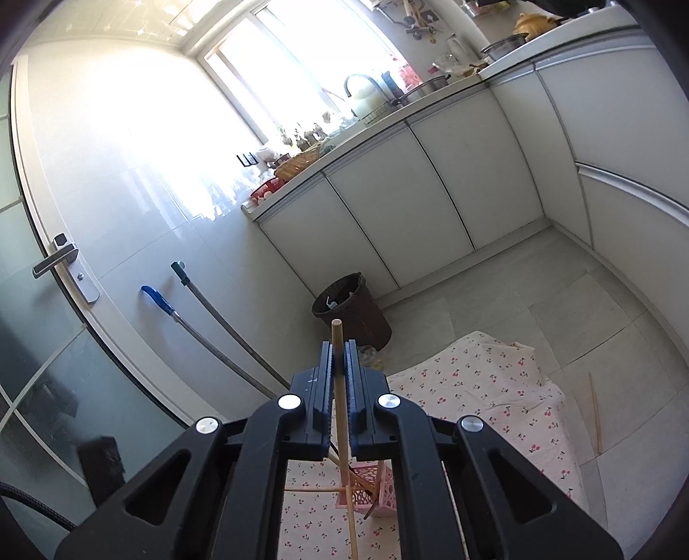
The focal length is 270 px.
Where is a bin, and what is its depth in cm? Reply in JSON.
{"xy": [364, 323], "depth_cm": 105.5}
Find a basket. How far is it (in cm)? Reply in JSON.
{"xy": [300, 162], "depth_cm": 111.7}
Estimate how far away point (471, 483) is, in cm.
4.8
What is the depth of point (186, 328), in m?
0.625
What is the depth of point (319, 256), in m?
1.234
